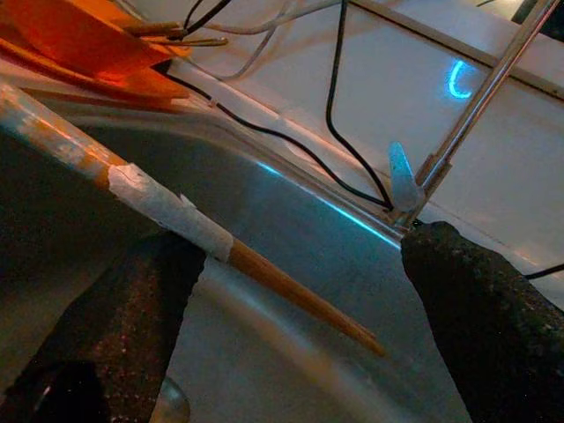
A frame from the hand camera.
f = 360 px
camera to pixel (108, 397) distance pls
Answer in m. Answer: About 0.054 m
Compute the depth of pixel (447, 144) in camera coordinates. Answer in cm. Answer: About 37.2 cm
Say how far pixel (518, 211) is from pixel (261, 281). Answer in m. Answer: About 0.418 m
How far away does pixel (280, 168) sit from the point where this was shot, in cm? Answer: About 39.5 cm
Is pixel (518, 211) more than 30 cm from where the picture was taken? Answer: Yes
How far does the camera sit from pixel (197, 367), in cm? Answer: About 33.4 cm
